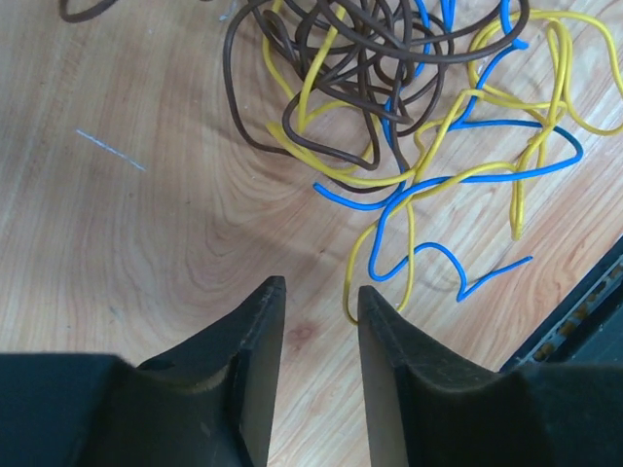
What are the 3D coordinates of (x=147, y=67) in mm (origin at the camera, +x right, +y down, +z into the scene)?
(-49, -49, 126)

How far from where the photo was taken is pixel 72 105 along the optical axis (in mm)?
126

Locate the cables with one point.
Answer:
(410,117)

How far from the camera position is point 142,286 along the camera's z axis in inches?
6.25

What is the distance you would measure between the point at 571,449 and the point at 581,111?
170 mm

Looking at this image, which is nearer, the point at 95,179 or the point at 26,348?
the point at 95,179

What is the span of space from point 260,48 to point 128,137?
0.050 m

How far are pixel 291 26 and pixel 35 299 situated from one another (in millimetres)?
130

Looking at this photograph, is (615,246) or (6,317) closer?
(6,317)

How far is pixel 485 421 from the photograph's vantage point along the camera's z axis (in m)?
0.037

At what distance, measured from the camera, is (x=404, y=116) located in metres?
0.142

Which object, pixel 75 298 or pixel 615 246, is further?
pixel 615 246

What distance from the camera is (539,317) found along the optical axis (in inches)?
8.28

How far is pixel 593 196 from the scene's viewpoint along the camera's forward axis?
182 mm

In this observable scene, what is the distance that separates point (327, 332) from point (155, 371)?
12.2cm

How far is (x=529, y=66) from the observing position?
148 mm

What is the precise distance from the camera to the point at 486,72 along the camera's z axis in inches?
5.61

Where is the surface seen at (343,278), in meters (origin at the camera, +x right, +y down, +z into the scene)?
(0.013, 0.019, 0.175)
